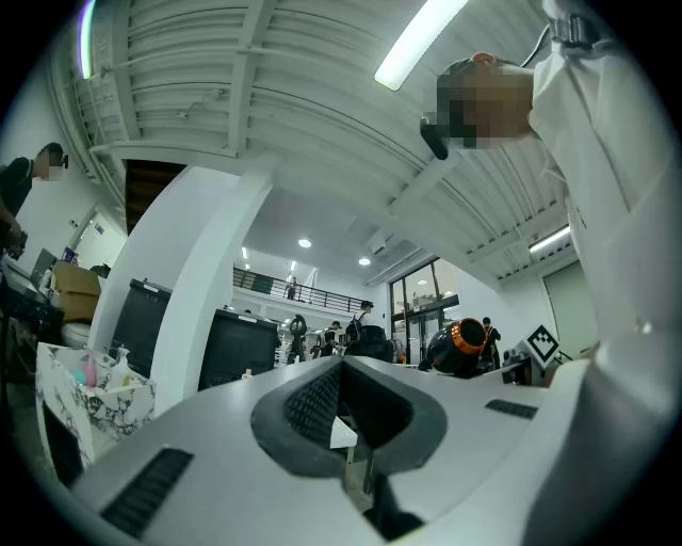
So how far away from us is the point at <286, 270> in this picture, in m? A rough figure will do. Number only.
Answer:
7.53
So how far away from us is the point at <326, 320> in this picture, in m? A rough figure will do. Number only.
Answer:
6.91
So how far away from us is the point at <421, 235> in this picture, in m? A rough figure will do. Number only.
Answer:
2.09
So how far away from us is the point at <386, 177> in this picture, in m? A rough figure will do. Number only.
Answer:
1.70
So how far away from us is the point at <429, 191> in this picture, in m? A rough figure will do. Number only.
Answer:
1.73
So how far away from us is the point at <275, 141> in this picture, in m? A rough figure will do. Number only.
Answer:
1.38
